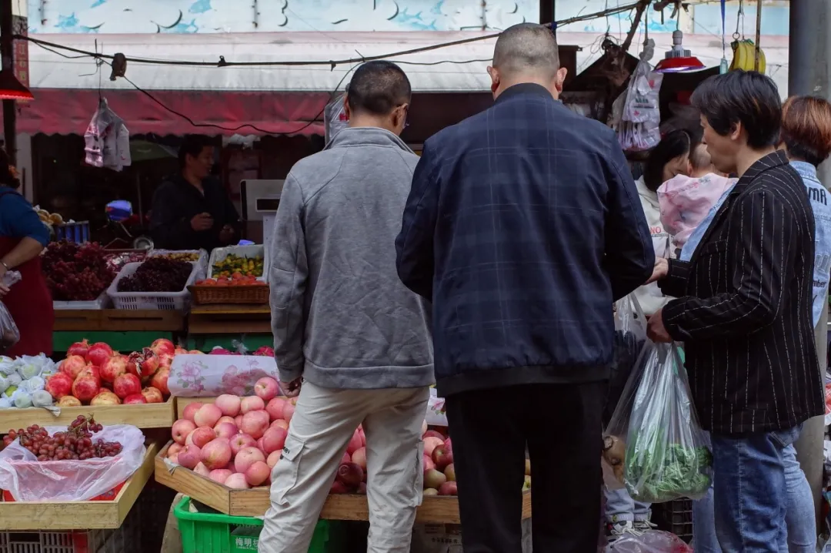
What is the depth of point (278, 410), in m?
4.016
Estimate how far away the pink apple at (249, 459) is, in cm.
367.2
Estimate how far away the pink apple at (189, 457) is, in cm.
375.8
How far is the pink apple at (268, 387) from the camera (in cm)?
414.1
